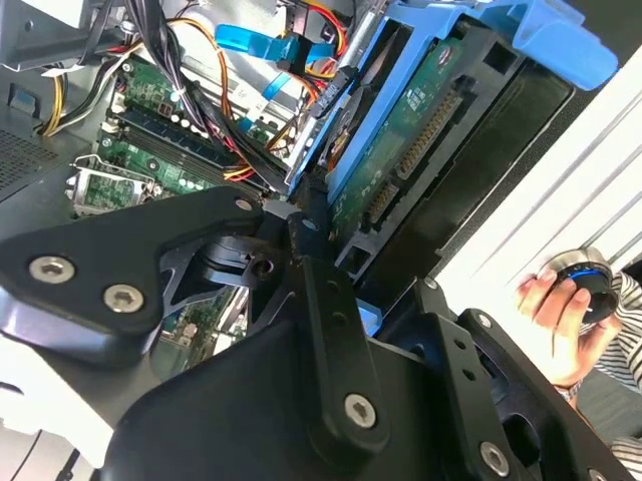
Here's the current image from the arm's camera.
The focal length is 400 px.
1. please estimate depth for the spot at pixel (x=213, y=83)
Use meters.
0.336 m
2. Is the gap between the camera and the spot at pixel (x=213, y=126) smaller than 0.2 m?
no
